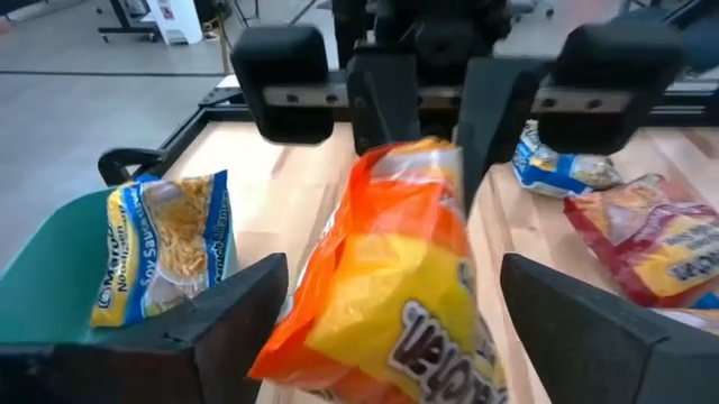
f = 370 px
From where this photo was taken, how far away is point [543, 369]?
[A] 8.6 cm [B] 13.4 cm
[A] 8.6 cm
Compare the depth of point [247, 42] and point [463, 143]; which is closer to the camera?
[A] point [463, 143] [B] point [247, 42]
[A] point [463, 143]
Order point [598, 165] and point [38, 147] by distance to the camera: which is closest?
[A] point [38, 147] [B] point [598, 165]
[B] point [598, 165]
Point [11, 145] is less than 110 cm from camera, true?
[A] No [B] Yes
[A] No
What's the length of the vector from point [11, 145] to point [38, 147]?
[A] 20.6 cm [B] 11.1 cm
[A] 20.6 cm
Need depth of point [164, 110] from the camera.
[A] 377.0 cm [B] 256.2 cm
[B] 256.2 cm
